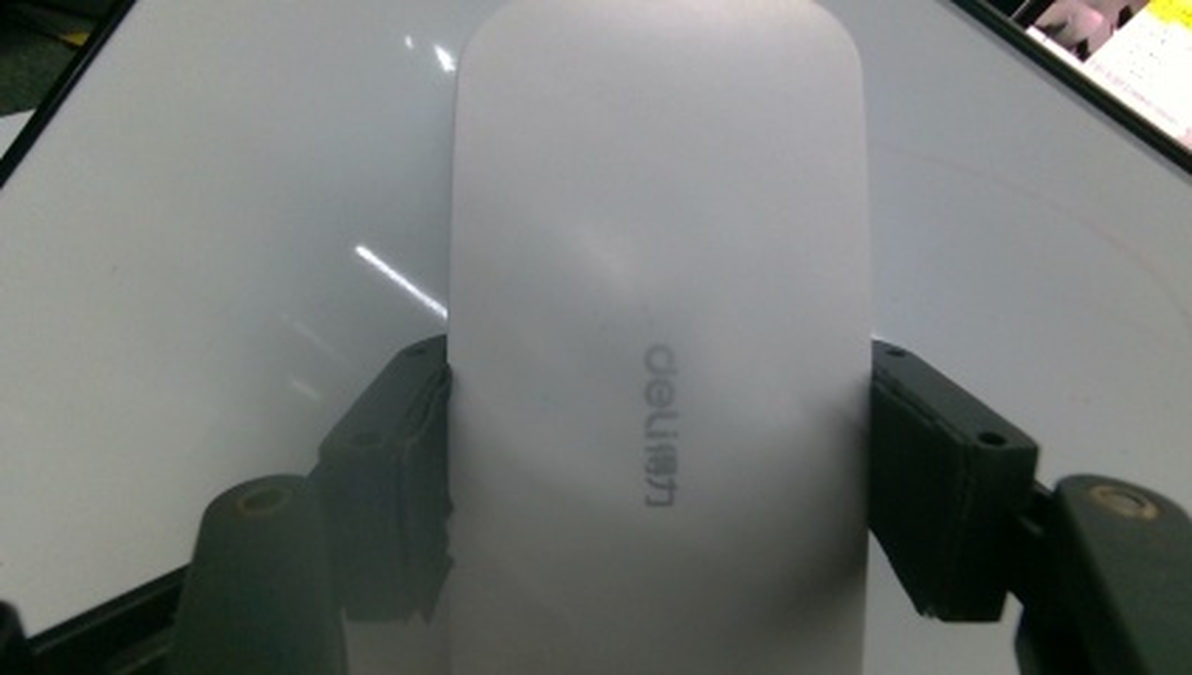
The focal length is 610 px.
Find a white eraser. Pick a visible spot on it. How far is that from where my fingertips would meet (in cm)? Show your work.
Where the fingertips would meet: pixel (643, 372), depth ≈ 11.2 cm
White eraser: pixel (659, 330), depth ≈ 8.6 cm
Forward = object depth - fingertip depth = 8.6 - 11.2 = -2.6 cm
Right of the fingertips ≈ 0.0 cm
Down from the fingertips ≈ -0.7 cm
Total distance = √(forward² + right² + down²) = √((-2.6)² + 0.0² + (-0.7)²) = 2.7 cm
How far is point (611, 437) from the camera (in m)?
0.085
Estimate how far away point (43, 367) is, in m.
0.126
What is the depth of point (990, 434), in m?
0.071
